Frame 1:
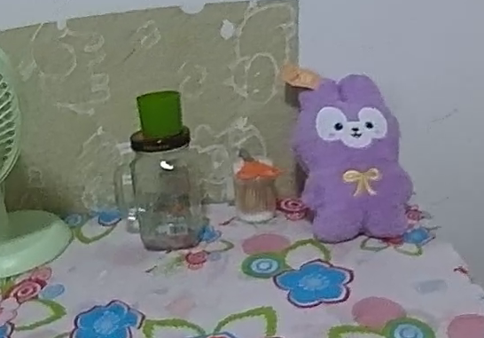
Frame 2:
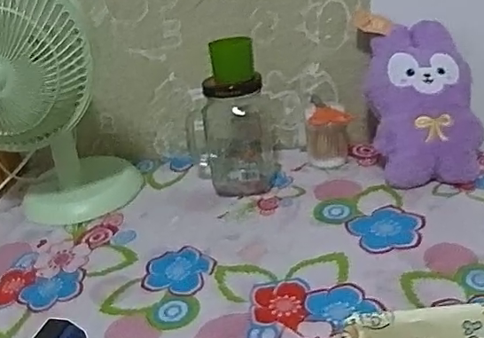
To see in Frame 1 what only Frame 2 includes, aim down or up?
Down.
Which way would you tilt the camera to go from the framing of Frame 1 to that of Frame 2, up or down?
Down.
